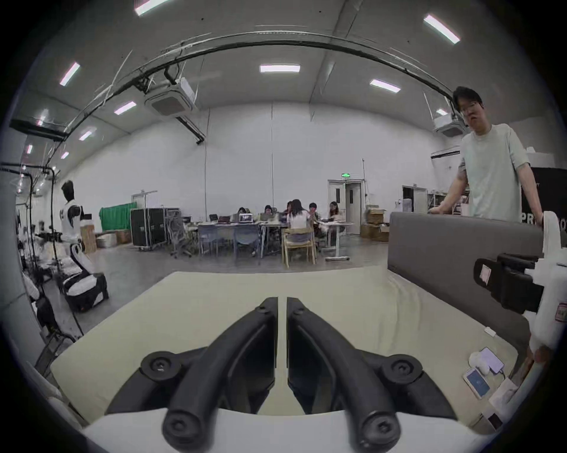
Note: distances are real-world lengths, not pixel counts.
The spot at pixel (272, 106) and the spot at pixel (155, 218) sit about 5.98 meters from each other.
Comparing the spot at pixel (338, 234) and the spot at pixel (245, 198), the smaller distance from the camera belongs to the spot at pixel (338, 234).
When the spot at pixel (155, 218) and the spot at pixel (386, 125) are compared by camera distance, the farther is the spot at pixel (386, 125).
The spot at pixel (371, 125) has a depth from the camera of 5.87 meters.
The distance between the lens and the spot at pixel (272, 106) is 5.61 meters.
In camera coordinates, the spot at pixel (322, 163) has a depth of 5.96 meters.
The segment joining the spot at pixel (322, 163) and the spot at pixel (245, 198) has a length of 3.15 meters.
